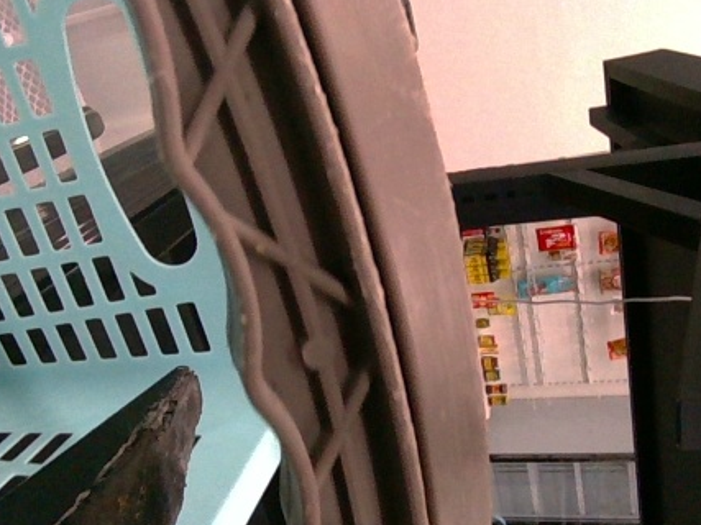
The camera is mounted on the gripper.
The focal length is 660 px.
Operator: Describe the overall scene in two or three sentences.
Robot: A light turquoise plastic basket with rows of slots fills the left side, next to a large brownish curved piece with raised ribs that runs down the middle. A dark, worn-looking tip pokes in from the lower left. On the right, past some black framework, small red and yellow packages are displayed against a pale panel in the background.
Operator: Please verify whether the lens is less than 560 mm from the pale turquoise plastic lattice basket at (x=7, y=182).
Robot: yes
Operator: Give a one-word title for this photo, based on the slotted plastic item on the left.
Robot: Basket
